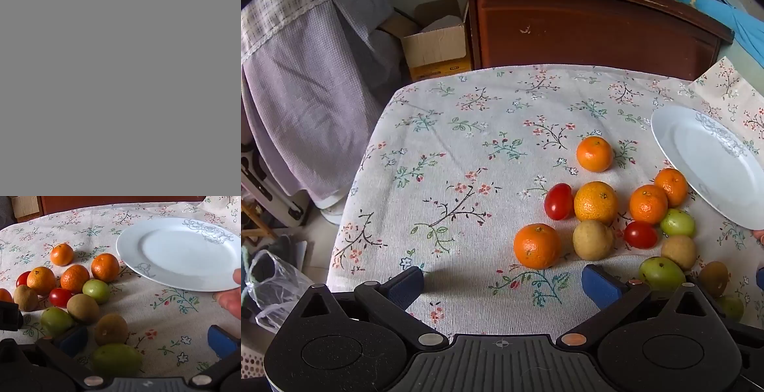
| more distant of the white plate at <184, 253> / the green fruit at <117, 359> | the white plate |
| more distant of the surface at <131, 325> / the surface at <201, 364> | the surface at <131, 325> |
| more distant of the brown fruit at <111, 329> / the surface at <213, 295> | the surface at <213, 295> |
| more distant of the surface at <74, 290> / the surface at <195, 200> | the surface at <195, 200> |
